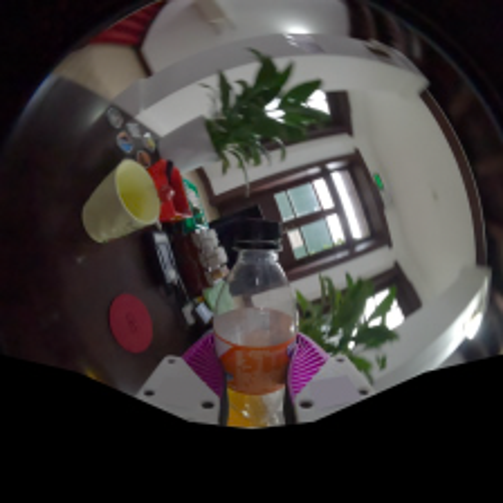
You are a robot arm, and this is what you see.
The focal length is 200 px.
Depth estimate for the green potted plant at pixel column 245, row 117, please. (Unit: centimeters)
43.6 centimeters
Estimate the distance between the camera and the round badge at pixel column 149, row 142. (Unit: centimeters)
42.7 centimeters
